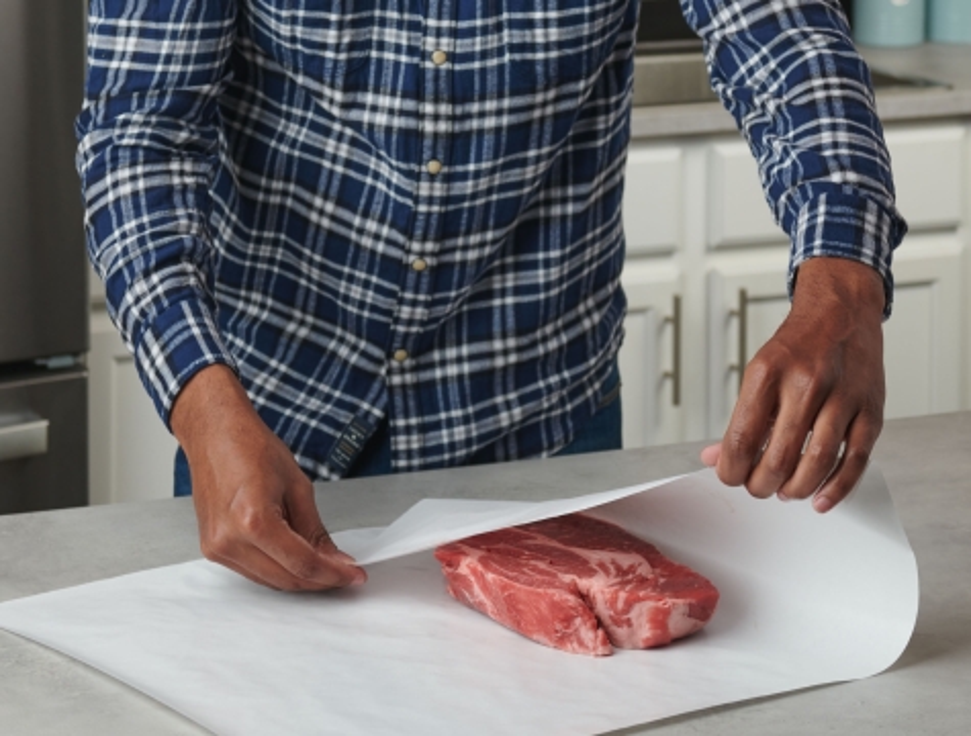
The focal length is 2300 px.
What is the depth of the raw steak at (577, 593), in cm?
164.7
